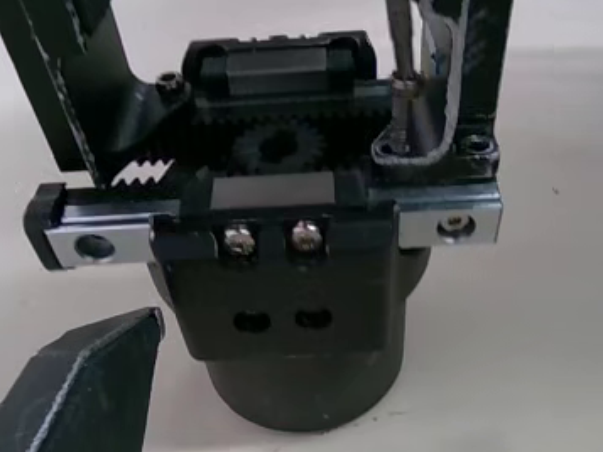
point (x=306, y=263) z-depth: 0.10 m
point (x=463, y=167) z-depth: 0.10 m
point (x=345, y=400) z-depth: 0.13 m
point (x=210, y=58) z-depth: 0.13 m
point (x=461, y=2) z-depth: 0.08 m
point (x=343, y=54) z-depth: 0.12 m
